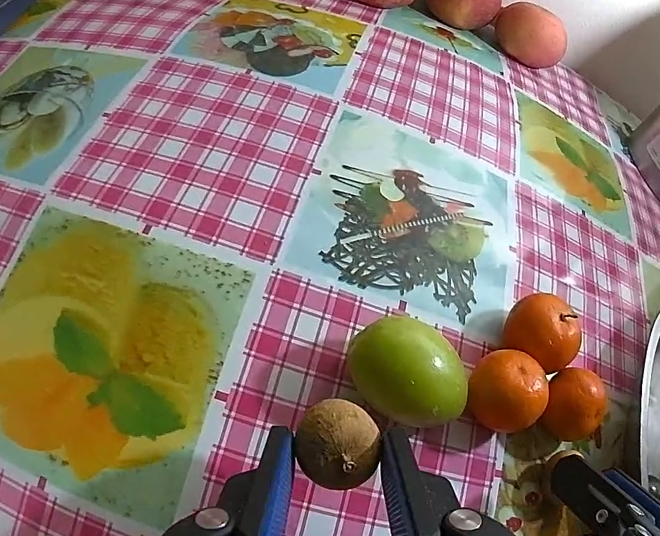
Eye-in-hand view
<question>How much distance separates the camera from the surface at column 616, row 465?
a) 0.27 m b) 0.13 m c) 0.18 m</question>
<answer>c</answer>
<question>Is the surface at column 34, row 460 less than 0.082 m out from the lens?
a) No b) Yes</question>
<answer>a</answer>
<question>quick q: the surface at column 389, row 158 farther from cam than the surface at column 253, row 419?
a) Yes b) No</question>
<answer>a</answer>
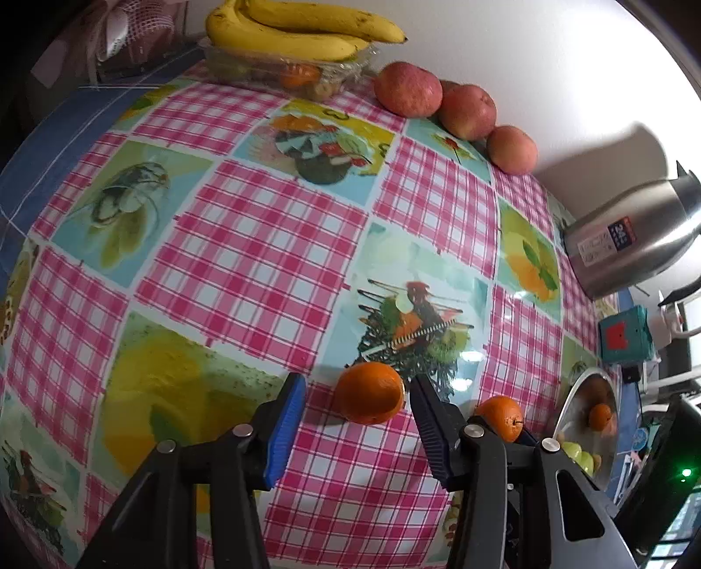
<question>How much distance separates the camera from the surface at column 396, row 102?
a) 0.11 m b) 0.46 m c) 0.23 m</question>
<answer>c</answer>
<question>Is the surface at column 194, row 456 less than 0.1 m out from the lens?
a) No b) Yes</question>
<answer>b</answer>
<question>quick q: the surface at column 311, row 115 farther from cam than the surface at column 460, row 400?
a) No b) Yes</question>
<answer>b</answer>
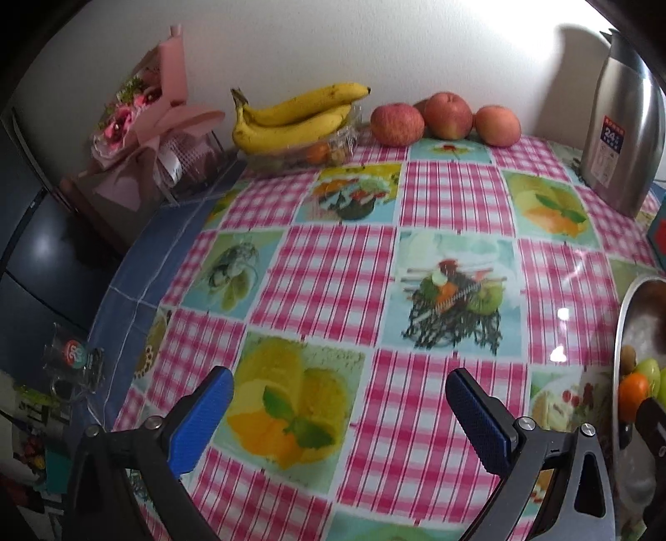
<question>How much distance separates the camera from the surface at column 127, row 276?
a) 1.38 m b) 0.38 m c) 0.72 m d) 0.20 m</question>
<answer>b</answer>
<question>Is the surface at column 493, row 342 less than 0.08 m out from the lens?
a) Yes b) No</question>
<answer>b</answer>
